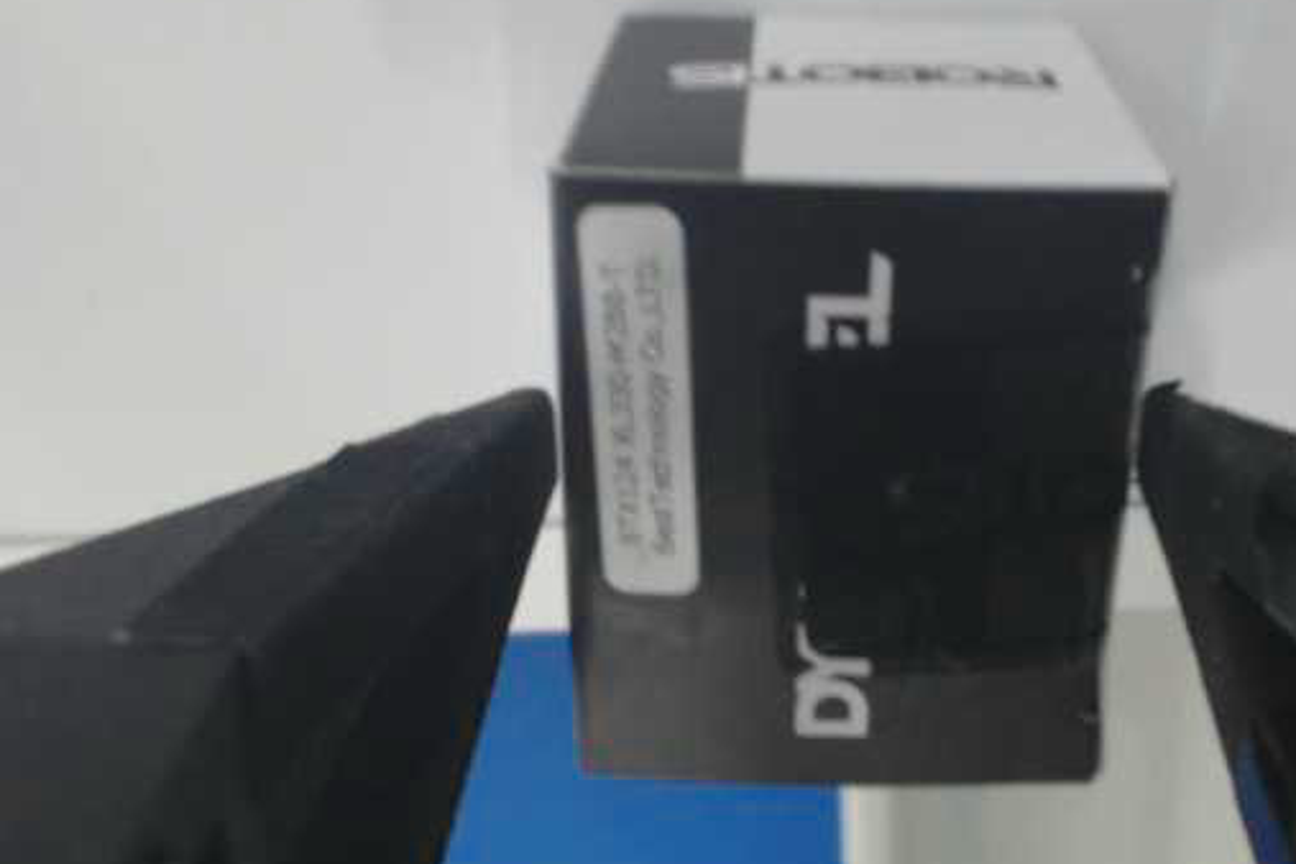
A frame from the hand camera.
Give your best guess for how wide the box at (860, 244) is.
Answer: around 47 mm
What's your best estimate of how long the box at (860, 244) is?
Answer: around 74 mm
